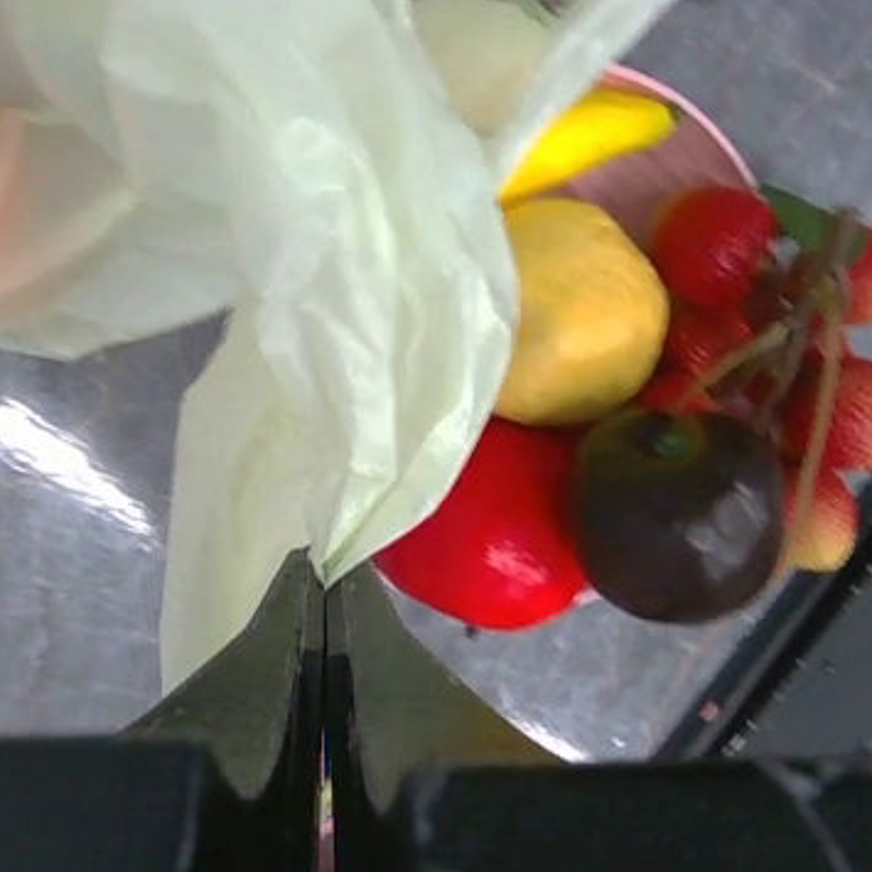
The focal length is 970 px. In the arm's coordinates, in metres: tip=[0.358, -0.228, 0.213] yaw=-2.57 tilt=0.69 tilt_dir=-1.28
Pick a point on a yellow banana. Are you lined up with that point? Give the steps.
Yellow banana: pixel (610, 124)
Spot straight below the gripper: (205, 378)
Offset right in the picture ≈ 0.131 m
Offset up in the picture ≈ 0.085 m
Picture right, in the arm's axes = (cos(yaw), sin(yaw)) = (cos(-2.57), sin(-2.57)) = (-0.841, -0.541)
Picture up, in the arm's axes = (-sin(yaw), cos(yaw)) = (0.541, -0.841)
Move = offset right × picture right + offset up × picture up = 0.131 × (-0.841, -0.541) + 0.085 × (0.541, -0.841) = (-0.064, -0.142) m
Target = tip + move = (0.358, -0.228) + (-0.064, -0.142) = (0.294, -0.370) m
Length of the move = √((-0.064)² + (-0.142)²) = 0.156 m
Lined up (within 0.02 m)? 0.156 ≥ 0.02, so no
